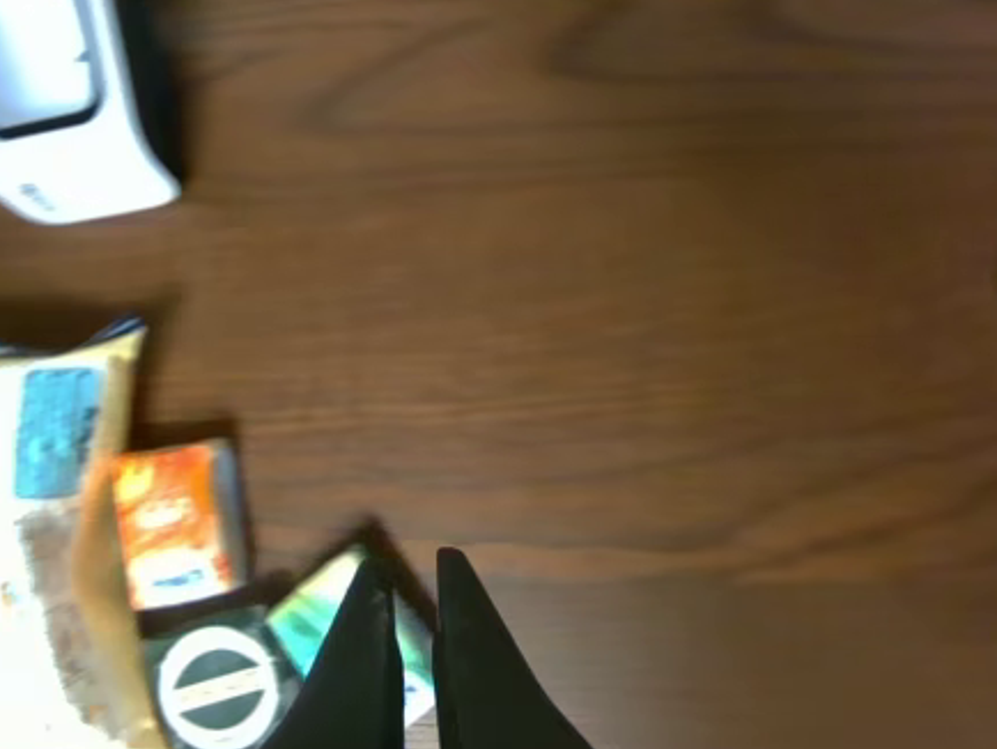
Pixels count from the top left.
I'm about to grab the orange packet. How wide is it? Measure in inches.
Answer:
~2.2 in.
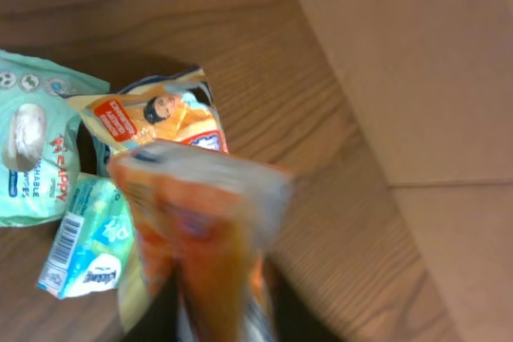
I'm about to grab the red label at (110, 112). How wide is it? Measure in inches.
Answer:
~0.6 in.
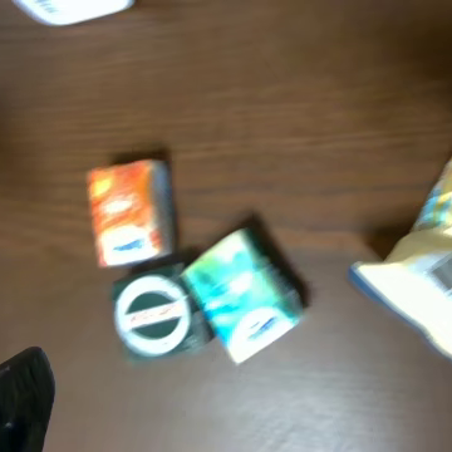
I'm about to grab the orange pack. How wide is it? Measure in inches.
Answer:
~2.3 in.
